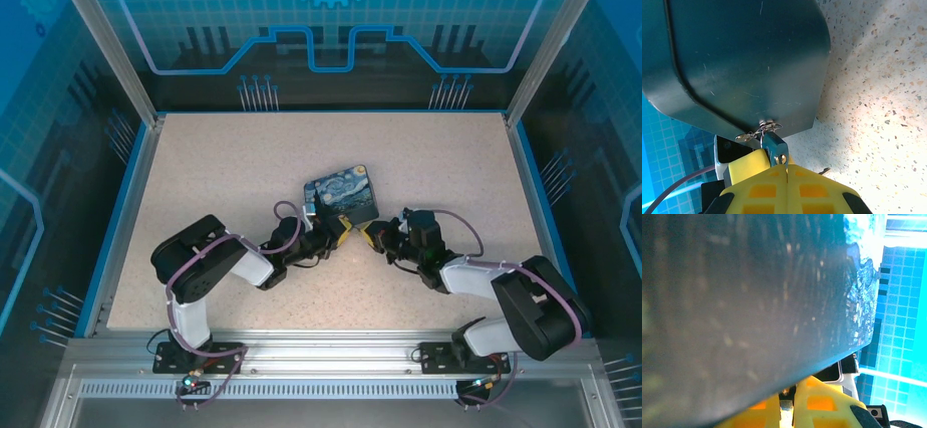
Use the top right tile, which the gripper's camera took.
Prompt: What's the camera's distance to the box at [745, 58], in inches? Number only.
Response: 2.6

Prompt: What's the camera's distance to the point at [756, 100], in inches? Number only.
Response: 3.5

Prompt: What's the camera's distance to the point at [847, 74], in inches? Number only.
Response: 5.9

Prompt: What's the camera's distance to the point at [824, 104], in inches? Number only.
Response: 7.6

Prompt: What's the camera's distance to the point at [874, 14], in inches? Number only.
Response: 4.4

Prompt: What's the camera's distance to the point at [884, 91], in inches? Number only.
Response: 4.8

